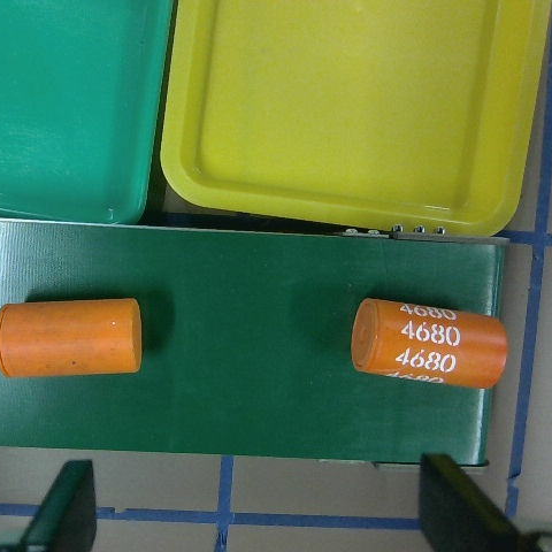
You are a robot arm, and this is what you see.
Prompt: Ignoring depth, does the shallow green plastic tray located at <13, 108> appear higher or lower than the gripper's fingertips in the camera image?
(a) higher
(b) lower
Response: (a)

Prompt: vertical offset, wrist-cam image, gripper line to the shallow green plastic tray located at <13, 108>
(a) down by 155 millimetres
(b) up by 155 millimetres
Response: (b)

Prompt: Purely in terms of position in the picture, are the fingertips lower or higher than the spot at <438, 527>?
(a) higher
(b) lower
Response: (a)

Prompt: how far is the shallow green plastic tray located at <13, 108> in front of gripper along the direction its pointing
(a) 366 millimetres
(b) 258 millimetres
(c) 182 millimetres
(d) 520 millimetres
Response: (b)

